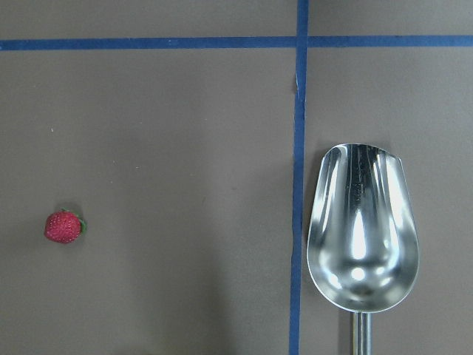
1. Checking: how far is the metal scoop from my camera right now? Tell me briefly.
The distance between the lens and the metal scoop is 31.9 centimetres.
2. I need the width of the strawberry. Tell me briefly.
A gripper closing on the strawberry needs an opening of about 3.2 centimetres.
